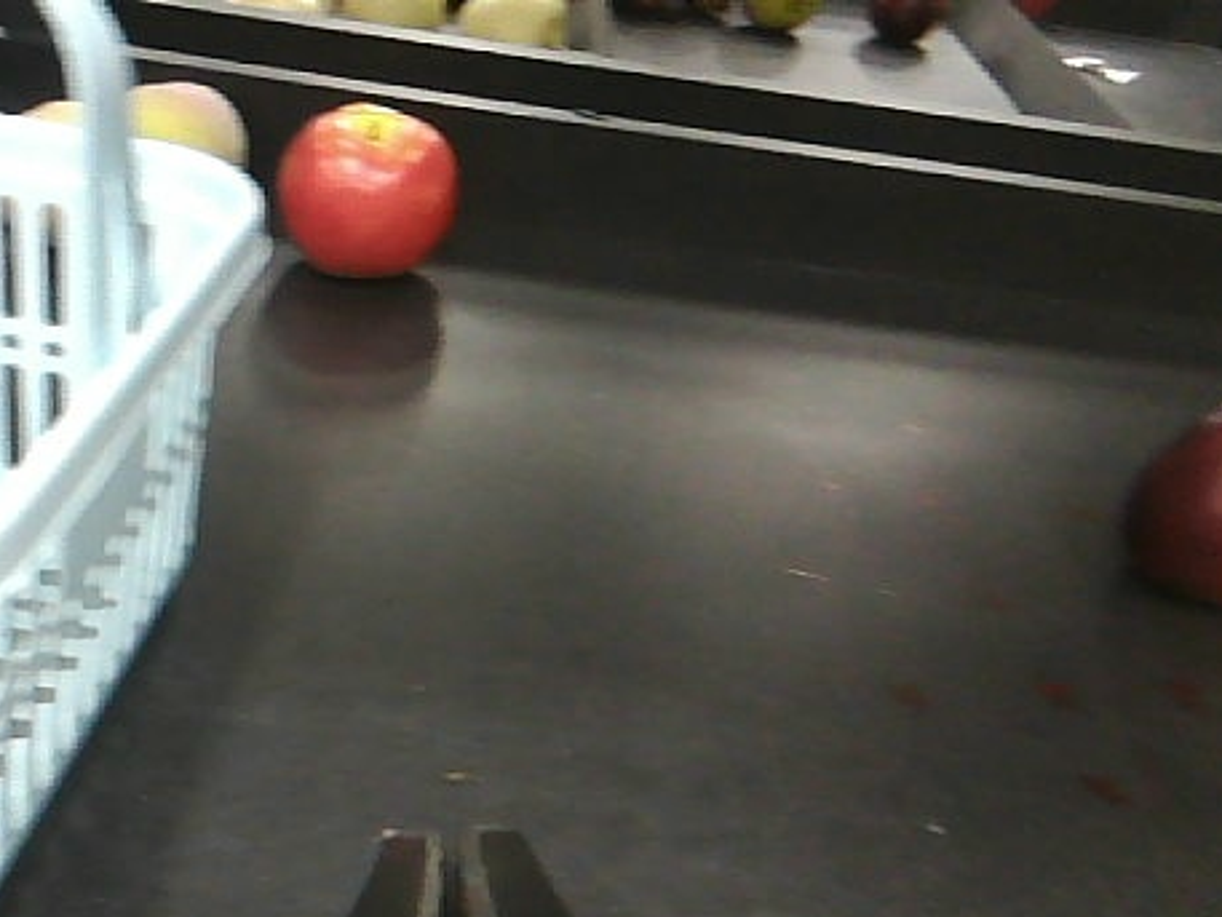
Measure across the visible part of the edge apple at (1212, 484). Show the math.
Physical span: about 8.2 cm
Endpoints: (1212, 413), (1212, 605)
Span in the image = 605 - 413 = 192 px
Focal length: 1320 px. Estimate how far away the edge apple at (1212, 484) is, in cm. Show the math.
Depth = focal length * physical span / span in the image = 1320 * 8.2 / 192 = 56.4 cm
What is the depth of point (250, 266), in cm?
42.9
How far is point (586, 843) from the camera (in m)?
0.433
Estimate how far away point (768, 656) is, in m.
0.526
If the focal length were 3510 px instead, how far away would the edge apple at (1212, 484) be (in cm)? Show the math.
Depth = focal length * physical span / span in the image = 3510 * 8.2 / 192 = 149.9 cm
